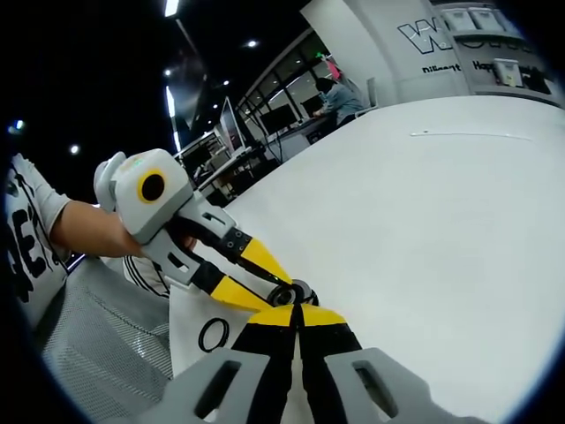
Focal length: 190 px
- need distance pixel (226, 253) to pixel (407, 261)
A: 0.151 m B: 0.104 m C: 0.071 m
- A
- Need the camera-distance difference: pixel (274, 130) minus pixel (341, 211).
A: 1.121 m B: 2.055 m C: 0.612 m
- B
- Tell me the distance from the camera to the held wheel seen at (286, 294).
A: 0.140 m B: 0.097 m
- A
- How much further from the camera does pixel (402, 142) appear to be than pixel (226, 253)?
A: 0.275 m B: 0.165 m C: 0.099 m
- B
